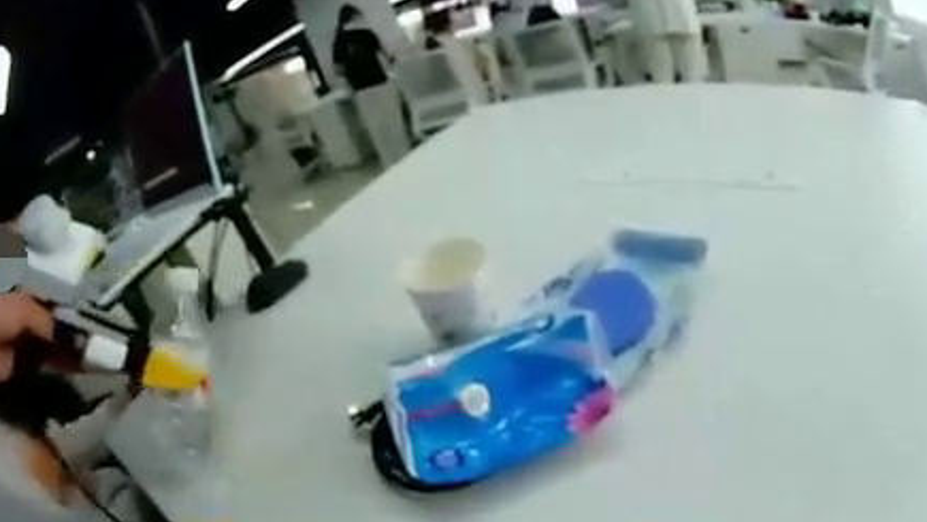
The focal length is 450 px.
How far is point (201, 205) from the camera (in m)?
0.58
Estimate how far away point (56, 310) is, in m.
0.26
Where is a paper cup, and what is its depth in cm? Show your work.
Position in the image: (442, 303)
Endpoints: (418, 308), (483, 276)
Apparent span = √((483 − 418)² + (308 − 276)²) = 72 px
Actual span ≈ 5.2 cm
Distance from the camera = focal length × actual span ÷ apparent span = 450 × 5.2 ÷ 72 = 32.5 cm
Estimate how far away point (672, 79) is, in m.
2.17
